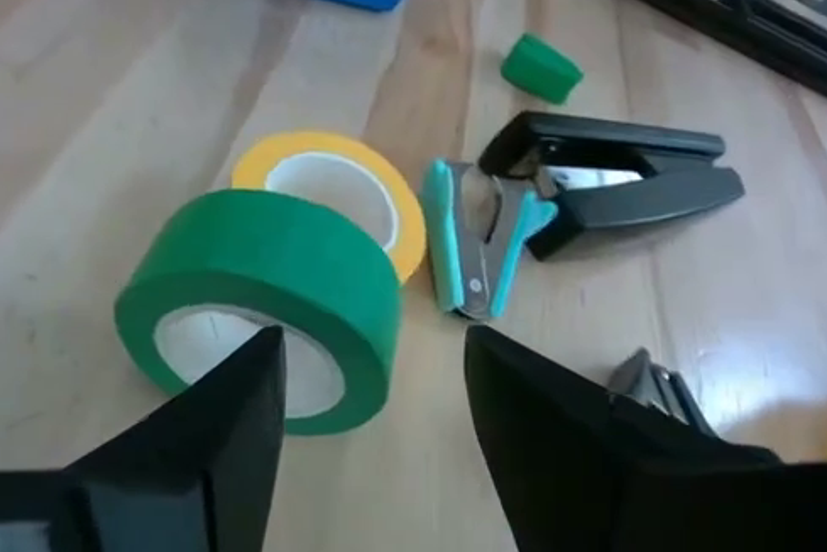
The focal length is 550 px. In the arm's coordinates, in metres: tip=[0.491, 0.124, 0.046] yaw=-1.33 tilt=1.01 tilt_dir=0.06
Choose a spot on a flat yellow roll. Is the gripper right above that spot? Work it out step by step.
Flat yellow roll: pixel (347, 190)
Going straight down, the gripper lands at: (367, 384)
Gap right in the image: about 0.003 m
Gap up in the image: about 0.078 m
Image right, in the arm's axes = (cos(yaw), sin(yaw)) = (cos(-1.33), sin(-1.33)) = (0.238, -0.971)
Image up, in the arm's axes = (-sin(yaw), cos(yaw)) = (0.971, 0.238)
Move = gap right * image right + gap up * image up = 0.003 * (0.238, -0.971) + 0.078 * (0.971, 0.238) = (0.076, 0.016) m
New position = tip + move = (0.491, 0.124) + (0.076, 0.016) = (0.567, 0.140) m
Length of the move = sqrt(0.076^2 + 0.016^2) = 0.078 m
Lined up (within 0.02 m)? 0.078 >= 0.02, so no
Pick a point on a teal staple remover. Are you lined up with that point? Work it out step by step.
Teal staple remover: pixel (476, 258)
Going straight down, the gripper lands at: (367, 384)
Gap right in the image: about 0.049 m
Gap up in the image: about 0.063 m
Image right, in the arm's axes = (cos(yaw), sin(yaw)) = (cos(-1.33), sin(-1.33)) = (0.238, -0.971)
Image up, in the arm's axes = (-sin(yaw), cos(yaw)) = (0.971, 0.238)
Move = gap right * image right + gap up * image up = 0.049 * (0.238, -0.971) + 0.063 * (0.971, 0.238) = (0.073, -0.033) m
New position = tip + move = (0.491, 0.124) + (0.073, -0.033) = (0.564, 0.091) m
Length of the move = sqrt(0.073^2 + (-0.033)^2) = 0.080 m
Lined up (within 0.02 m)? 0.080 >= 0.02, so no
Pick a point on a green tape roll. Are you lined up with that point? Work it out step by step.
Green tape roll: pixel (271, 300)
Going straight down, the gripper lands at: (367, 384)
Gap right in the image: about -0.025 m
Gap up in the image: about 0.007 m
Image right, in the arm's axes = (cos(yaw), sin(yaw)) = (cos(-1.33), sin(-1.33)) = (0.238, -0.971)
Image up, in the arm's axes = (-sin(yaw), cos(yaw)) = (0.971, 0.238)
Move = gap right * image right + gap up * image up = -0.025 * (0.238, -0.971) + 0.007 * (0.971, 0.238) = (0.001, 0.026) m
New position = tip + move = (0.491, 0.124) + (0.001, 0.026) = (0.492, 0.150) m
Length of the move = sqrt(0.001^2 + 0.026^2) = 0.026 m
Lined up (within 0.02 m)? 0.026 >= 0.02, so no
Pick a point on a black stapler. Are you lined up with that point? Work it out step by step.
Black stapler: pixel (626, 156)
Going straight down, the gripper lands at: (367, 384)
Gap right in the image: about 0.123 m
Gap up in the image: about 0.124 m
Image right, in the arm's axes = (cos(yaw), sin(yaw)) = (cos(-1.33), sin(-1.33)) = (0.238, -0.971)
Image up, in the arm's axes = (-sin(yaw), cos(yaw)) = (0.971, 0.238)
Move = gap right * image right + gap up * image up = 0.123 * (0.238, -0.971) + 0.124 * (0.971, 0.238) = (0.150, -0.090) m
New position = tip + move = (0.491, 0.124) + (0.150, -0.090) = (0.641, 0.034) m
Length of the move = sqrt(0.150^2 + (-0.090)^2) = 0.175 m
Lined up (within 0.02 m)? 0.175 >= 0.02, so no
